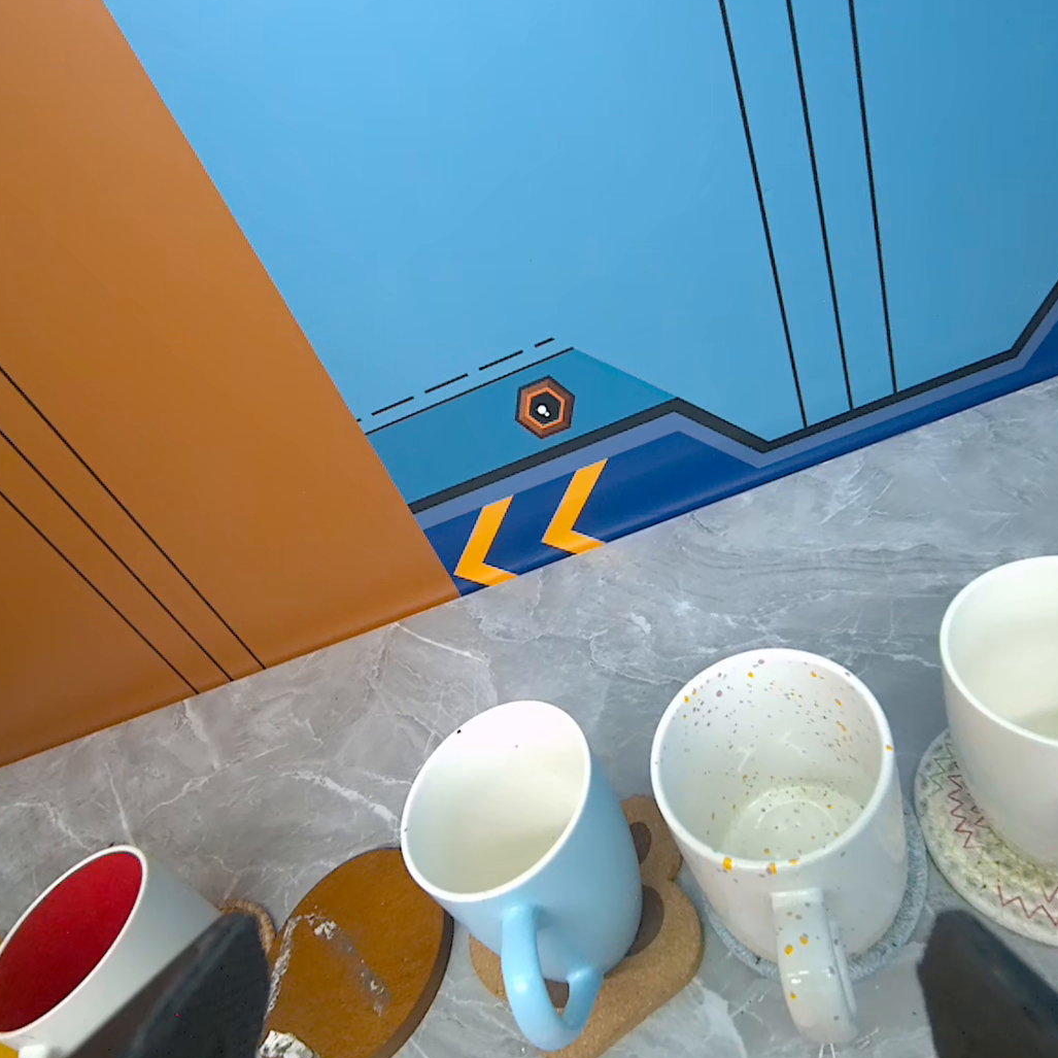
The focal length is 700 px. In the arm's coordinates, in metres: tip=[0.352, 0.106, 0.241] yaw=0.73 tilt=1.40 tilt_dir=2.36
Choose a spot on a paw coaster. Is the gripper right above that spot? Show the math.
Paw coaster: at (644, 990)
Spot straight below the gripper: below the picture
Offset right in the picture: about -0.065 m
Offset up in the picture: about 0.089 m
Picture right, in the arm's axes = (cos(yaw), sin(yaw)) = (cos(0.73), sin(0.73)) = (0.745, 0.667)
Picture up, in the arm's axes = (-sin(yaw), cos(yaw)) = (-0.667, 0.745)
Move = offset right * picture right + offset up * picture up = -0.065 * (0.745, 0.667) + 0.089 * (-0.667, 0.745) = (-0.108, 0.023) m
Target = tip + move = (0.352, 0.106) + (-0.108, 0.023) = (0.244, 0.129) m
Length of the move = sqrt((-0.108)^2 + 0.023^2) = 0.110 m
Lined up (within 0.02 m)? 0.110 >= 0.02, so no
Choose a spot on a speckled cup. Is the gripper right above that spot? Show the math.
Speckled cup: at (783, 808)
Spot straight below the gripper: below the picture
Offset right in the picture: about 0.013 m
Offset up in the picture: about 0.151 m
Picture right, in the arm's axes = (cos(yaw), sin(yaw)) = (cos(0.73), sin(0.73)) = (0.745, 0.667)
Picture up, in the arm's axes = (-sin(yaw), cos(yaw)) = (-0.667, 0.745)
Move = offset right * picture right + offset up * picture up = 0.013 * (0.745, 0.667) + 0.151 * (-0.667, 0.745) = (-0.091, 0.121) m
Target = tip + move = (0.352, 0.106) + (-0.091, 0.121) = (0.261, 0.227) m
Length of the move = sqrt((-0.091)^2 + 0.121^2) = 0.151 m
Lined up (within 0.02 m)? 0.151 >= 0.02, so no
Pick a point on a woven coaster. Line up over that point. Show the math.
Woven coaster: at (1020, 892)
Spot straight below the gripper: below the picture
Offset right in the picture: about 0.097 m
Offset up in the picture: about 0.100 m
Picture right, in the arm's axes = (cos(yaw), sin(yaw)) = (cos(0.73), sin(0.73)) = (0.745, 0.667)
Picture up, in the arm's axes = (-sin(yaw), cos(yaw)) = (-0.667, 0.745)
Move = offset right * picture right + offset up * picture up = 0.097 * (0.745, 0.667) + 0.100 * (-0.667, 0.745) = (0.006, 0.139) m
Target = tip + move = (0.352, 0.106) + (0.006, 0.139) = (0.358, 0.245) m
Length of the move = sqrt(0.006^2 + 0.139^2) = 0.139 m
Lined up to begin with (within 0.02 m)? 0.139 >= 0.02, so no
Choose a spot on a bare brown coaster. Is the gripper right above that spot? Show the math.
Bare brown coaster: at (366, 969)
Spot straight below the gripper: below the picture
Offset right in the picture: about -0.211 m
Offset up in the picture: about 0.119 m
Picture right, in the arm's axes = (cos(yaw), sin(yaw)) = (cos(0.73), sin(0.73)) = (0.745, 0.667)
Picture up, in the arm's axes = (-sin(yaw), cos(yaw)) = (-0.667, 0.745)
Move = offset right * picture right + offset up * picture up = -0.211 * (0.745, 0.667) + 0.119 * (-0.667, 0.745) = (-0.237, -0.052) m
Target = tip + move = (0.352, 0.106) + (-0.237, -0.052) = (0.115, 0.054) m
Length of the move = sqrt((-0.237)^2 + (-0.052)^2) = 0.243 m
Lined up (within 0.02 m)? 0.243 >= 0.02, so no
